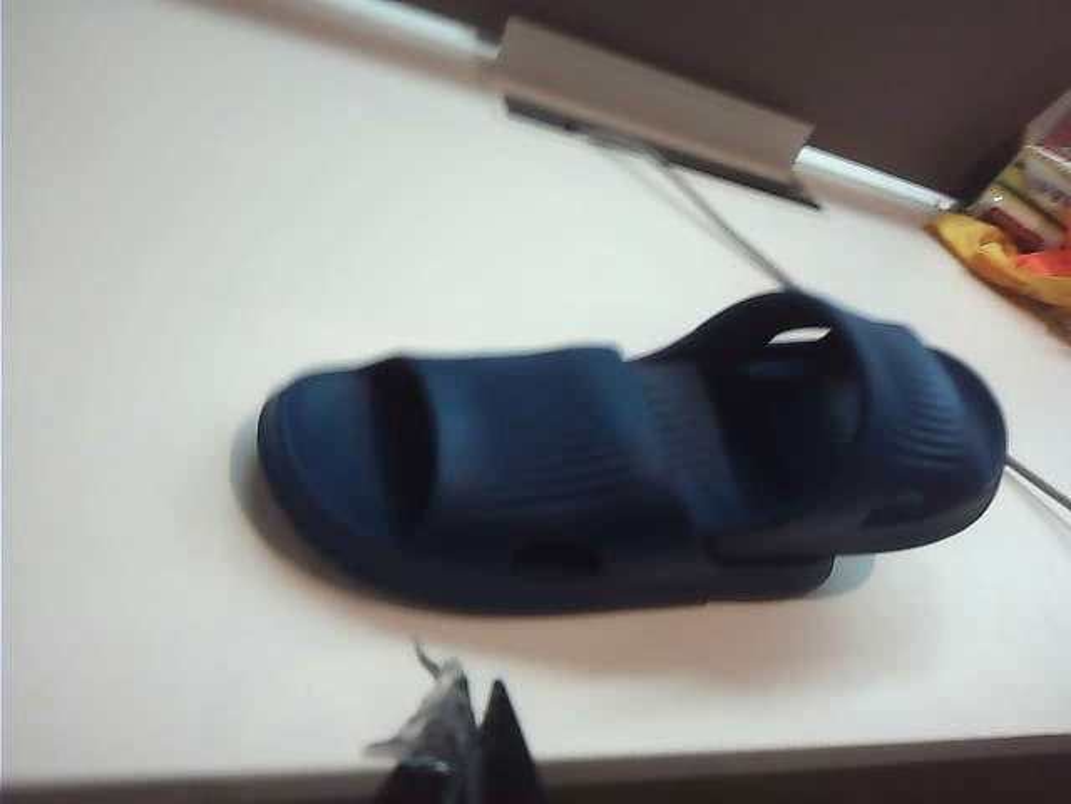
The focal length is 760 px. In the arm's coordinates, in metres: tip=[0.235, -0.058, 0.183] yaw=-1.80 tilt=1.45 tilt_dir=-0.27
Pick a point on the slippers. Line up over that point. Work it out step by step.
Slippers: at (638, 461)
Spot straight below the gripper: below the picture
Error right in the picture ~ 0.073 m
Error up in the picture ~ 0.166 m
Picture right, in the arm's axes = (cos(yaw), sin(yaw)) = (cos(-1.80), sin(-1.80)) = (-0.227, -0.974)
Picture up, in the arm's axes = (-sin(yaw), cos(yaw)) = (0.974, -0.227)
Move = error right * picture right + error up * picture up = 0.073 * (-0.227, -0.974) + 0.166 * (0.974, -0.227) = (0.145, -0.109) m
New position = tip + move = (0.235, -0.058) + (0.145, -0.109) = (0.380, -0.167) m
Length of the move = sqrt(0.145**2 + (-0.109)**2) = 0.181 m
Already lined up (within 0.02 m)? 0.181 >= 0.02, so no
